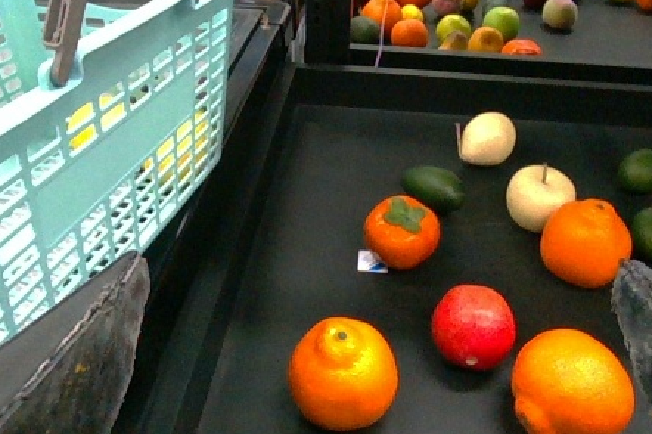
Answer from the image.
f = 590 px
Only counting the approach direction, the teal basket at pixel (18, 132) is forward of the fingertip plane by 16 centimeters.
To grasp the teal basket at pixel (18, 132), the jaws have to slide left.
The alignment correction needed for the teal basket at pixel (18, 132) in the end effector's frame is 15 centimeters to the left and 6 centimeters down.
